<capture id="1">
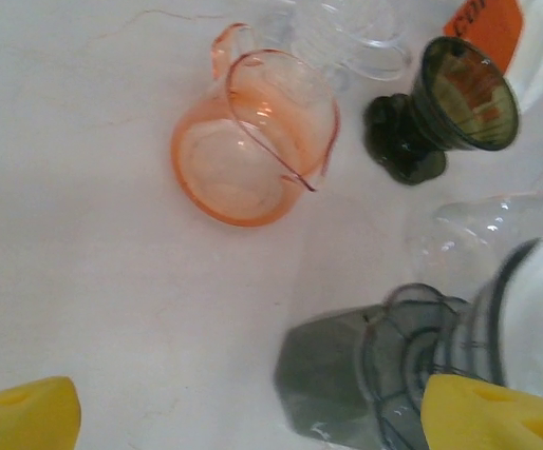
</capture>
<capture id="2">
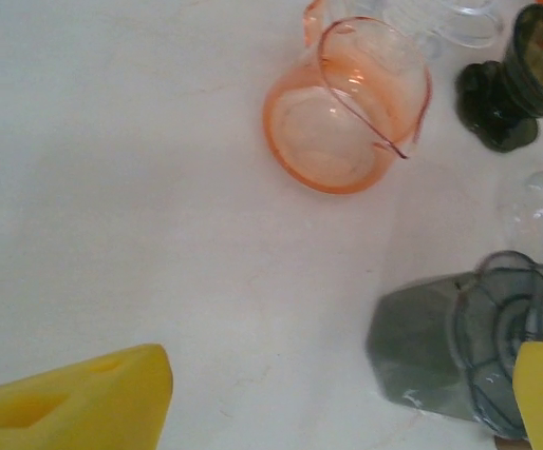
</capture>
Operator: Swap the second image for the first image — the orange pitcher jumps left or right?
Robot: Left
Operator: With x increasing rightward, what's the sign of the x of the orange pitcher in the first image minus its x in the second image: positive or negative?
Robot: Negative
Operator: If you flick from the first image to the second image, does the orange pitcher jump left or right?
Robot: Right
